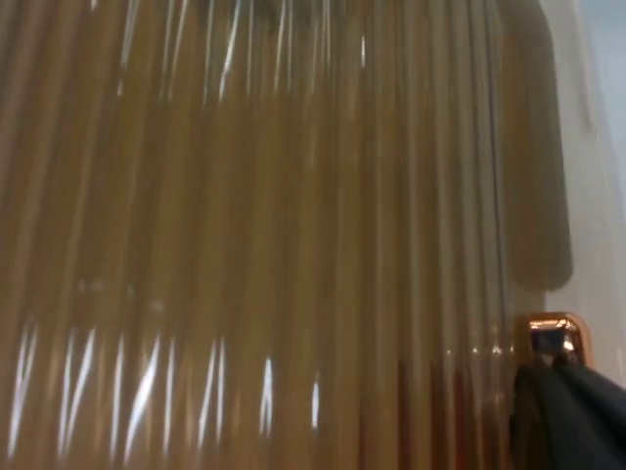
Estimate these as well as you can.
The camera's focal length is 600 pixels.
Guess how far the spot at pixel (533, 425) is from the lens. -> about 0.105 meters
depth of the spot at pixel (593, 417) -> about 0.096 meters
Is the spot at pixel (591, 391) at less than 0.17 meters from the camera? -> yes
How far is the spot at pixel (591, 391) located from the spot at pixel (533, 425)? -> about 0.011 meters
